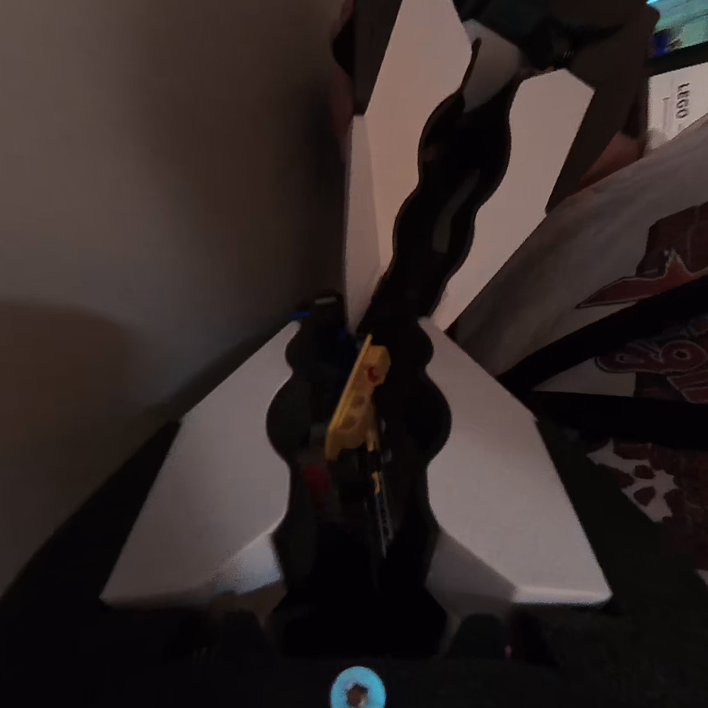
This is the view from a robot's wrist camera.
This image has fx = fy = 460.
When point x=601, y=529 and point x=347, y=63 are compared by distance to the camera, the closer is point x=601, y=529.
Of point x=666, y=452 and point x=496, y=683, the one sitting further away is point x=666, y=452.
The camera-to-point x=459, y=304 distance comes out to 15 centimetres.
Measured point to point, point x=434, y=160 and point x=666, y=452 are 14 centimetres apart.
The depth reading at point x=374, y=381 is 14 centimetres.
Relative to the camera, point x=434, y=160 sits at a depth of 19 centimetres.
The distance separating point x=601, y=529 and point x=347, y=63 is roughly 15 centimetres.
